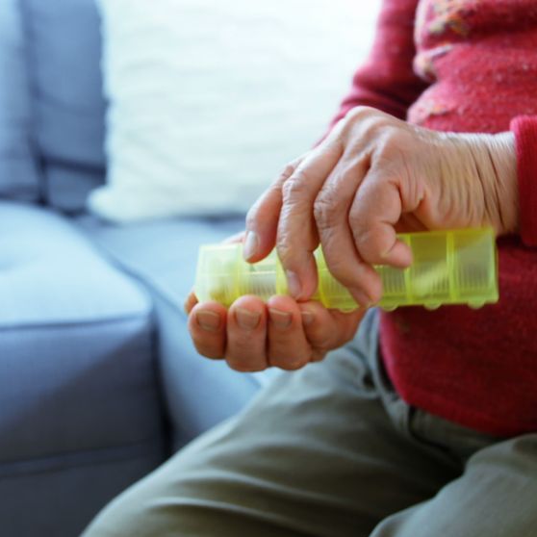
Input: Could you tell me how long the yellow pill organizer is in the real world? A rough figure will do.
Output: 7 inches
